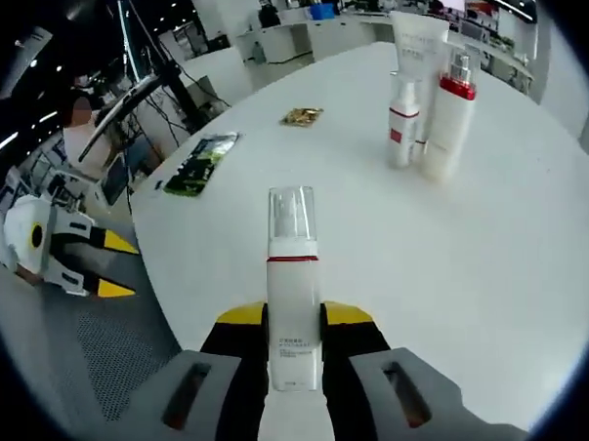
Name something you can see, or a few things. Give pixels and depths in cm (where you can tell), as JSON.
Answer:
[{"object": "white pump bottle", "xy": [293, 305], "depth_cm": 10.1}, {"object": "small gold packet", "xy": [301, 115], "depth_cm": 34.6}, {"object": "green-black sachet", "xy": [200, 161], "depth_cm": 34.2}, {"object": "white tube", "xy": [418, 42]}]

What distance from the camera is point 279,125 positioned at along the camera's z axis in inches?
13.59

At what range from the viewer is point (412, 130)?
0.596ft

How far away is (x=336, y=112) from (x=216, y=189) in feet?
0.806

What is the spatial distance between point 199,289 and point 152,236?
0.481 ft

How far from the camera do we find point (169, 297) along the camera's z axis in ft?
0.701

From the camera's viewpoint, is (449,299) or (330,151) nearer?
(449,299)

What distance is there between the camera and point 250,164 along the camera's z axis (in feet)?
0.996

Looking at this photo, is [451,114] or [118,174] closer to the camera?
[451,114]

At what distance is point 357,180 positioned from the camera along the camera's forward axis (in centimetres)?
24.0

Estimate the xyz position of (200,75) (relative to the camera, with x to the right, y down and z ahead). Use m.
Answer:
(-0.823, -1.258, 1.338)

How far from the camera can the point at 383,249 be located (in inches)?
7.46

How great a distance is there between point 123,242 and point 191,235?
99 millimetres

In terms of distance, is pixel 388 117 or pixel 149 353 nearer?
pixel 149 353

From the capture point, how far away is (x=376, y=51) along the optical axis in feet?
1.758

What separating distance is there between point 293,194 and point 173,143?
1784 millimetres

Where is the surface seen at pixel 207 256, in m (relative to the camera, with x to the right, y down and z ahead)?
(-0.105, 0.044, 0.233)

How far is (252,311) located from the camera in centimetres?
9.3
